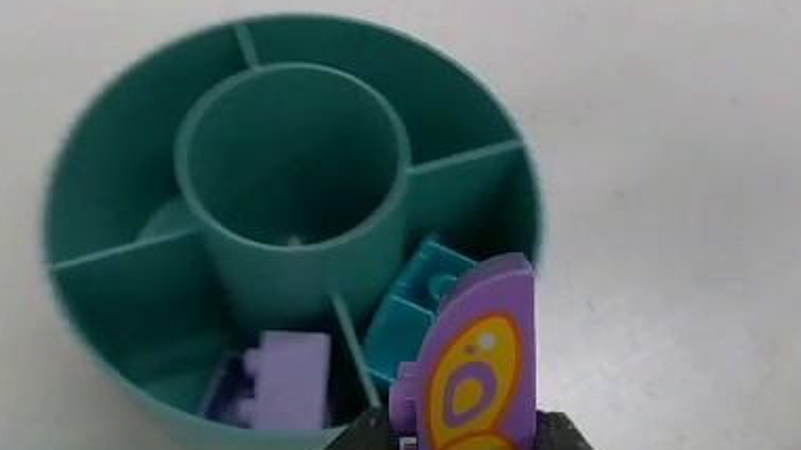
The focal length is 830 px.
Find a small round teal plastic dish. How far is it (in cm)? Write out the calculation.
Pixel: (253, 179)
Opposite edges: (106, 368), (447, 59)
Apparent size = √((447 − 106)² + (368 − 59)²) = 460 px
Actual size ≈ 15.0 cm
Depth = focal length × actual size / apparent size = 830 × 15.0 / 460 = 27.1 cm
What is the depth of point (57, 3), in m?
0.381
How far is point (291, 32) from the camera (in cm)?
27.9
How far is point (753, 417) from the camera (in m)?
0.342
